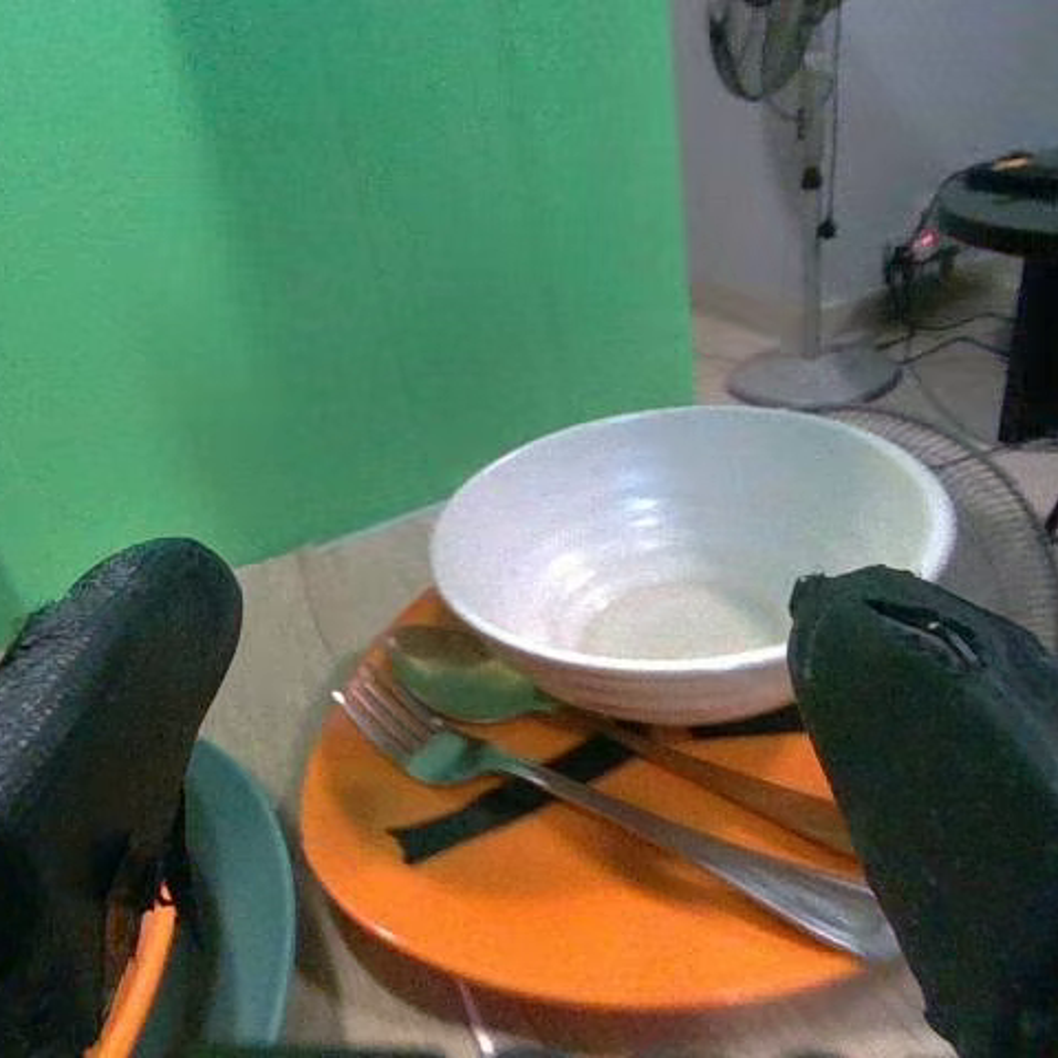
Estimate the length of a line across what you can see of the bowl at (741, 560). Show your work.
Real span ~ 14.5 cm
Endpoints: (437, 586), (953, 543)
Apparent span = sqrt((953 - 437)**2 + (586 - 543)**2) = 518 px
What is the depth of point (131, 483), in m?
0.422
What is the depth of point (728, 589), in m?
0.332
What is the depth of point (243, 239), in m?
0.392
